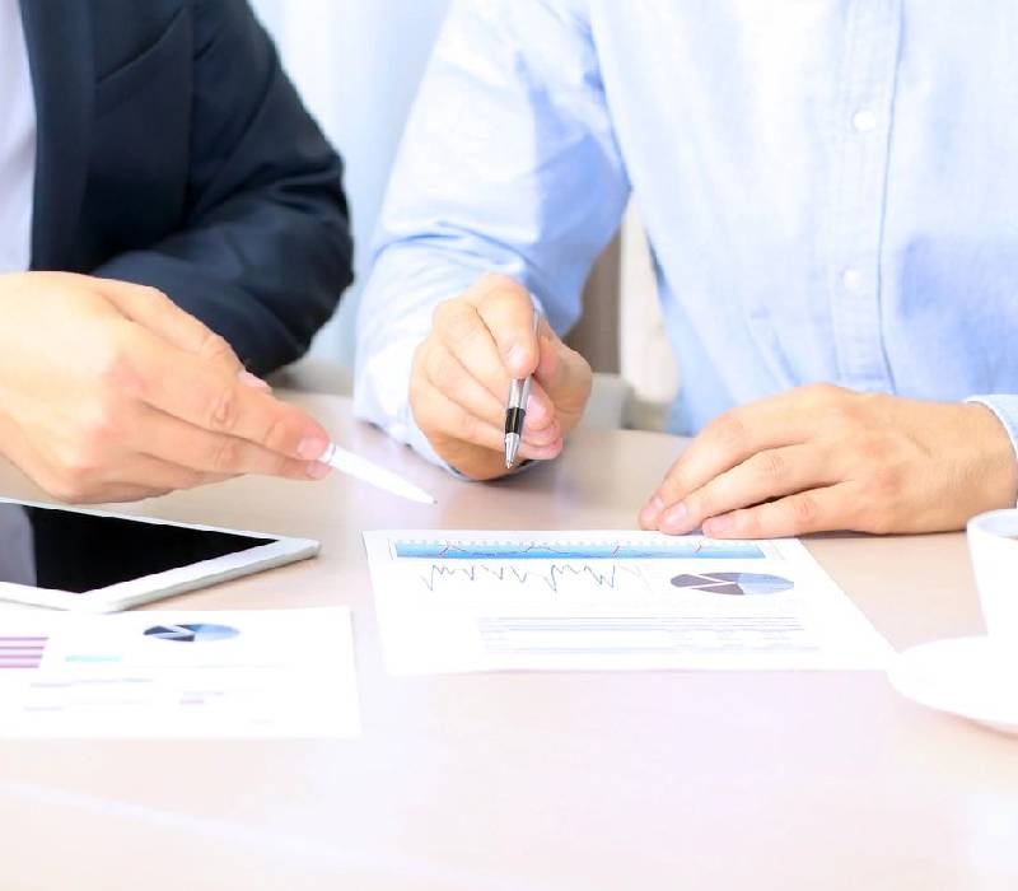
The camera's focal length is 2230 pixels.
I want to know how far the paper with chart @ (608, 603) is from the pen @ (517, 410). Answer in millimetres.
around 179 millimetres
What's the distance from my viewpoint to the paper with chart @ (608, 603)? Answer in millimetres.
around 938 millimetres
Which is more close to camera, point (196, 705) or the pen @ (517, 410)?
point (196, 705)
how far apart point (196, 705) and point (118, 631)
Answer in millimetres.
around 80 millimetres
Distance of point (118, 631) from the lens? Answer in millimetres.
around 883 millimetres
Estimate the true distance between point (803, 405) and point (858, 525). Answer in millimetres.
around 71 millimetres
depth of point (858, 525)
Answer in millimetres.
around 1058 millimetres
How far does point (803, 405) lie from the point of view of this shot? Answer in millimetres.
around 1093 millimetres
